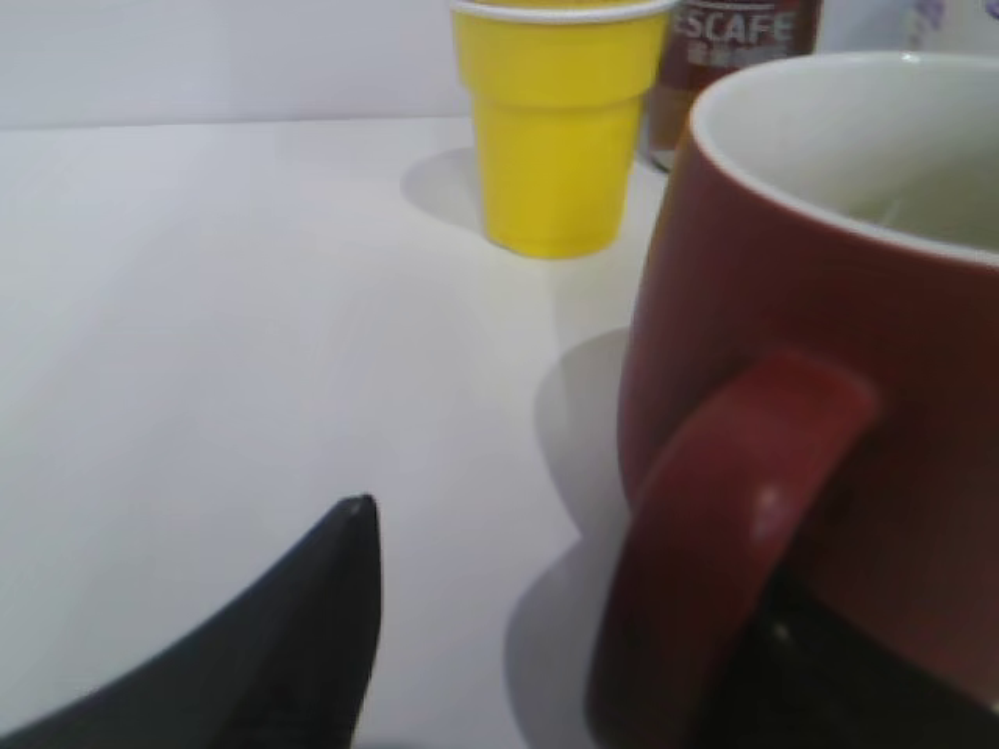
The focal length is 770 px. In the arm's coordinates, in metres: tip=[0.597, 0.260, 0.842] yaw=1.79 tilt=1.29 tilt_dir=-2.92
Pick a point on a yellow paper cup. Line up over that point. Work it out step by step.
Yellow paper cup: at (554, 127)
Going straight down, the gripper lands at: (512, 663)
Error right in the image ~ 0.010 m
Error up in the image ~ 0.137 m
Image right, in the arm's axes = (cos(yaw), sin(yaw)) = (cos(1.79), sin(1.79)) = (-0.217, 0.976)
Image up, in the arm's axes = (-sin(yaw), cos(yaw)) = (-0.976, -0.217)
Move = error right * image right + error up * image up = 0.010 * (-0.217, 0.976) + 0.137 * (-0.976, -0.217) = (-0.136, -0.020) m
Goal = tip + move = (0.597, 0.260) + (-0.136, -0.020) = (0.461, 0.240) m
Distance to move = sqrt((-0.136)**2 + (-0.020)**2) = 0.137 m
Lined up before moving (within 0.02 m)? 0.137 >= 0.02, so no
